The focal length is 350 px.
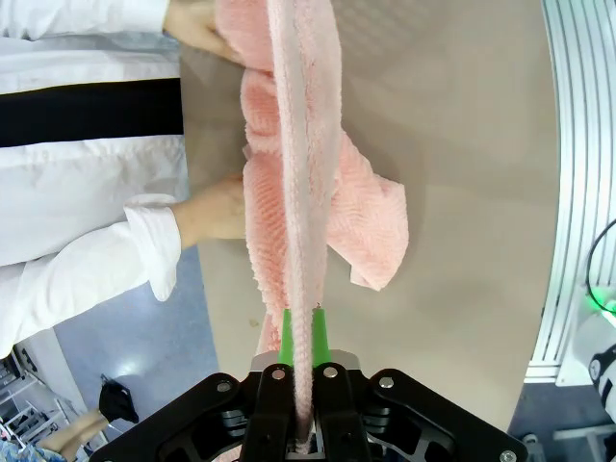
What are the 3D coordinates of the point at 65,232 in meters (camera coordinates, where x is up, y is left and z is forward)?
(0.005, 0.330, 0.399)

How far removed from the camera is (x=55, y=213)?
375mm

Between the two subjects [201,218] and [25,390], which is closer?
[201,218]

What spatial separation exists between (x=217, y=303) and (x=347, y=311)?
10.05 inches

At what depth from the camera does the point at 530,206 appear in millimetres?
422

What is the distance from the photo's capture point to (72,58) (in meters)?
0.355

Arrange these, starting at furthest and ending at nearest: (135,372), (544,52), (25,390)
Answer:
1. (25,390)
2. (135,372)
3. (544,52)

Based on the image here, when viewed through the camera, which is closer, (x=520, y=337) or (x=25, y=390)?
(x=520, y=337)

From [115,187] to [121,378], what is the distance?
2562 millimetres

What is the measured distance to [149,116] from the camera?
0.497 meters

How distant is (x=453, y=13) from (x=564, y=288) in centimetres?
53.6

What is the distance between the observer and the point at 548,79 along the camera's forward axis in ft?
1.198

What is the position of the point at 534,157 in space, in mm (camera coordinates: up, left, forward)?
(109, -315, 403)

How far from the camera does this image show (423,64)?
422 mm

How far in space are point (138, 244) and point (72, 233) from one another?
102 mm

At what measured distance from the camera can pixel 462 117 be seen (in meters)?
0.425

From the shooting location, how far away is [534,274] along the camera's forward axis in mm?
442

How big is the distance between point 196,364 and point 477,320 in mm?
1885

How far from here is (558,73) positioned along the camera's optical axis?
1.495ft

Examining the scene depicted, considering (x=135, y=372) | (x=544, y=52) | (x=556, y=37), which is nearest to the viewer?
(x=544, y=52)

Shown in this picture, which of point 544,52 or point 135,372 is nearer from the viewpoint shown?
point 544,52

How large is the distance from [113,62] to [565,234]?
81.4cm

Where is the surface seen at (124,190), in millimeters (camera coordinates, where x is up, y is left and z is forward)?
(71, 280, 483)
